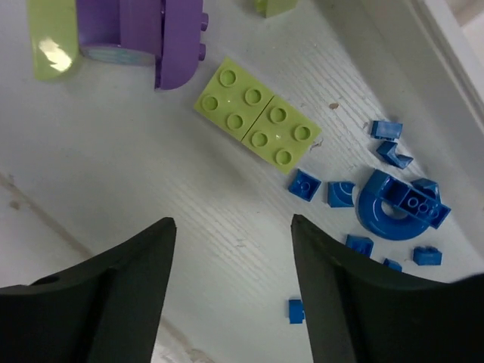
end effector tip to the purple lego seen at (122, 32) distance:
3.9 inches
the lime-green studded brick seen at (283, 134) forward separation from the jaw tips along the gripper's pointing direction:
1.6 inches
